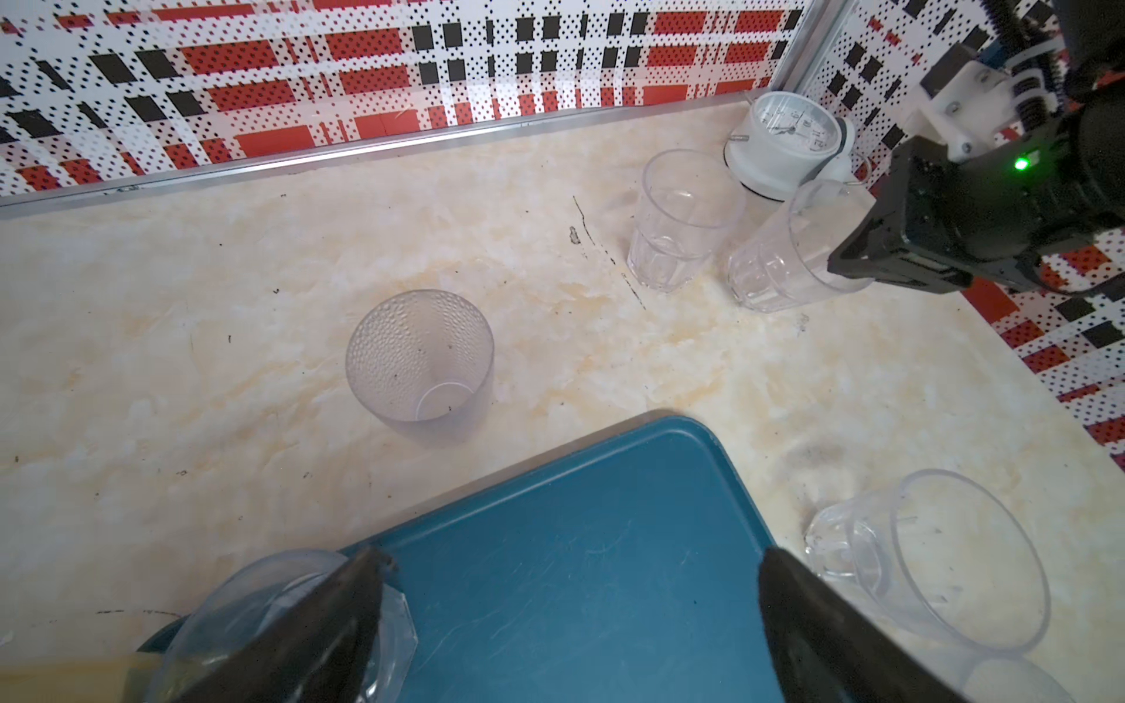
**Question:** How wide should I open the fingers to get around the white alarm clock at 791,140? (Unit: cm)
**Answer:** roughly 12.1cm

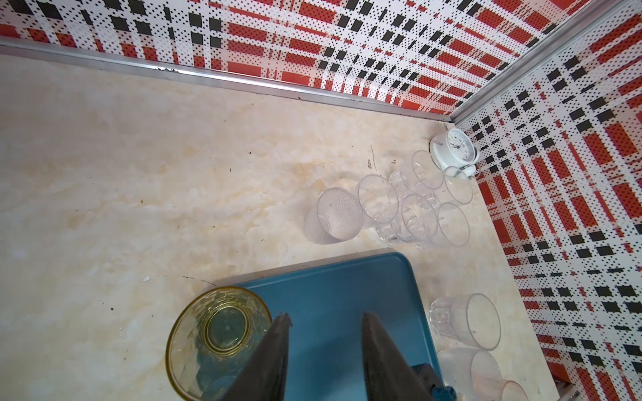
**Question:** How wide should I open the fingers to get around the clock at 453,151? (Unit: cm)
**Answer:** roughly 14.2cm

